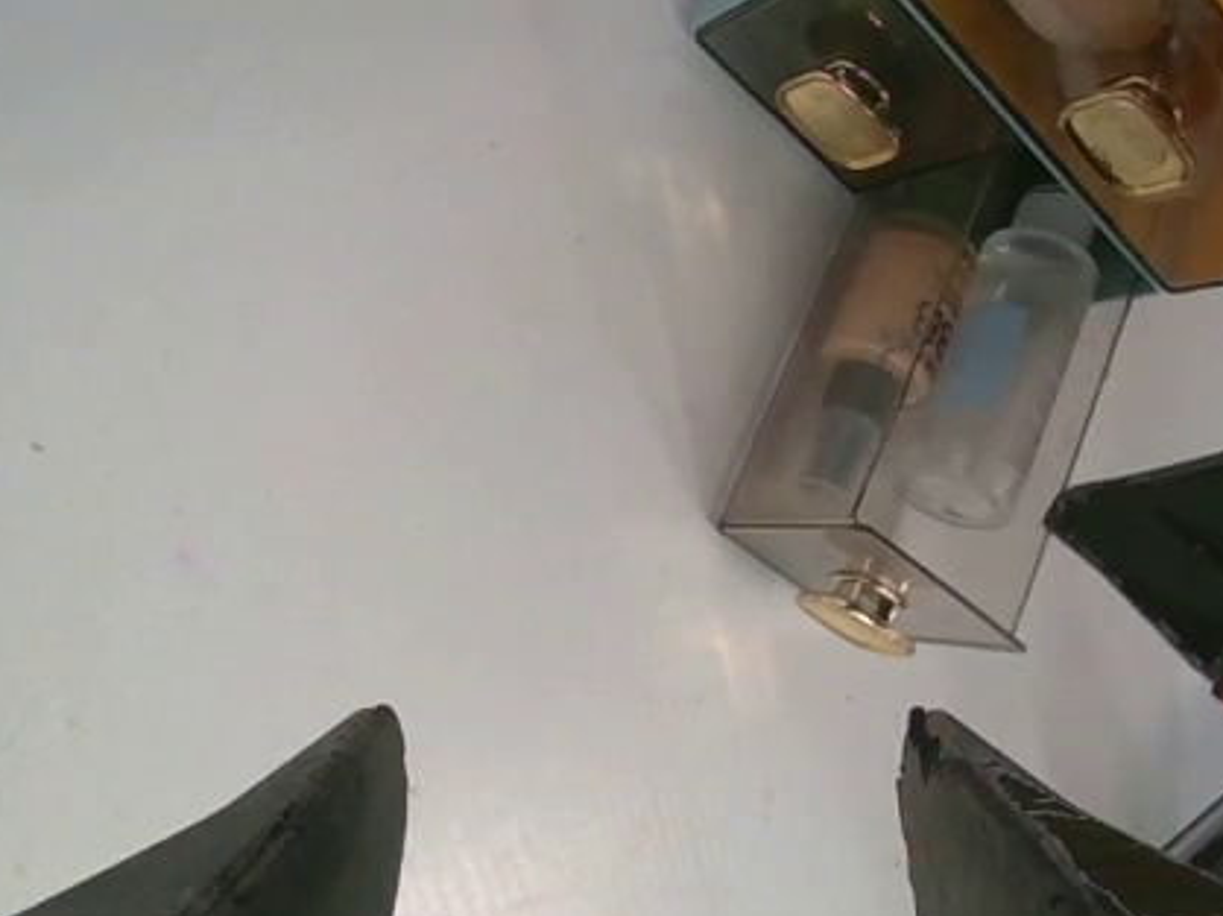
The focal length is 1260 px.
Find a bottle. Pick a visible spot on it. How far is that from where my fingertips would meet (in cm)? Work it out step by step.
Where the fingertips would meet: pixel (651, 737), depth ≈ 14.9 cm
Bottle: pixel (972, 434), depth ≈ 37.5 cm
Ahead = object depth - fingertip depth = 37.5 - 14.9 = 22.6 cm
Right of the fingertips ≈ 9.4 cm
Down from the fingertips ≈ -6.3 cm
Straight-line distance = sqrt(ahead^2 + right^2 + down^2) = sqrt(22.6^2 + 9.4^2 + (-6.3)^2) = 25.3 cm
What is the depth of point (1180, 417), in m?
0.56
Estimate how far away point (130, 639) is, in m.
0.29
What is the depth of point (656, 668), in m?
0.39
